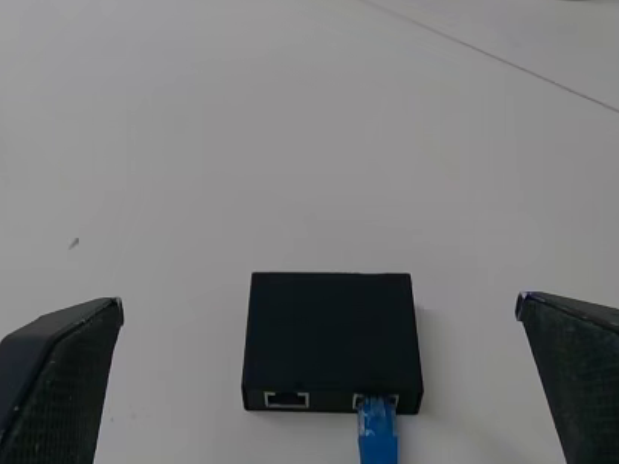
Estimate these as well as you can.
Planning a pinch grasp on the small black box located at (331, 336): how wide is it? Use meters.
The small black box located at (331, 336): about 0.051 meters.

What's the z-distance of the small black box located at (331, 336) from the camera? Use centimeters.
The depth is 17.8 centimeters.

